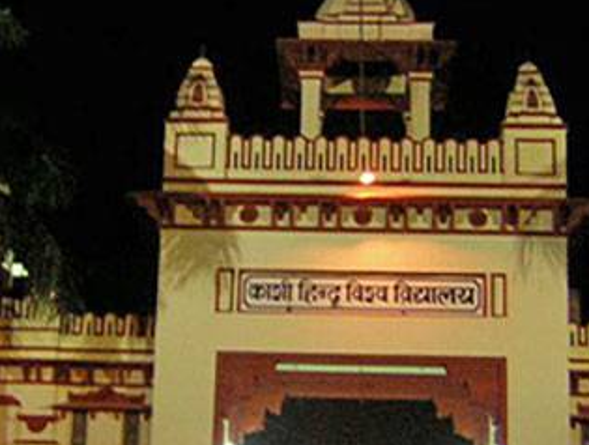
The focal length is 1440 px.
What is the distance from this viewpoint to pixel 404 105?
23987mm

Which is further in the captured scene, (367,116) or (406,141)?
(367,116)

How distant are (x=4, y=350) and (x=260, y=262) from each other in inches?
234

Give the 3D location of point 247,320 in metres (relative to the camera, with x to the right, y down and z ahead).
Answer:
(-0.67, 1.41, 20.73)

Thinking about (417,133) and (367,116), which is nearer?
(417,133)

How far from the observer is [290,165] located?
69.0 ft

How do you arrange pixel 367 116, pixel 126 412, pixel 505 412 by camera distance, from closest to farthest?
pixel 505 412 → pixel 126 412 → pixel 367 116

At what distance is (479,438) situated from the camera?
2216cm

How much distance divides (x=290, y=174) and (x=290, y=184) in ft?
0.46

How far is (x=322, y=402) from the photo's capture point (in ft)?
135

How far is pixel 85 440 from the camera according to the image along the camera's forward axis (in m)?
24.2

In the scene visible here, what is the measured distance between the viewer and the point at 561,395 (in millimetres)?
20283

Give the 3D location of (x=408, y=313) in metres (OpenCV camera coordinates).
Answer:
(1.64, 1.30, 20.62)

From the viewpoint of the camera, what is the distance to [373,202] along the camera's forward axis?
20822 mm

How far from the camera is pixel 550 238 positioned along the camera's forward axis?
20.8 metres

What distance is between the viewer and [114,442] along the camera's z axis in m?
24.2

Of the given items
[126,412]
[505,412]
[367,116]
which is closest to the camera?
[505,412]

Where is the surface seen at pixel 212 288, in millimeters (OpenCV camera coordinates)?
(-1187, 959, 20803)

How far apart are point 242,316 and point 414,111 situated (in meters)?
4.43

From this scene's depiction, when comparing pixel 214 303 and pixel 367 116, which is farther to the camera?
pixel 367 116

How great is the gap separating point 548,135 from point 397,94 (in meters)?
3.55

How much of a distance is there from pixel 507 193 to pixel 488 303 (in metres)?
1.61

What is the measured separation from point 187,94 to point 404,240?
3.92 meters
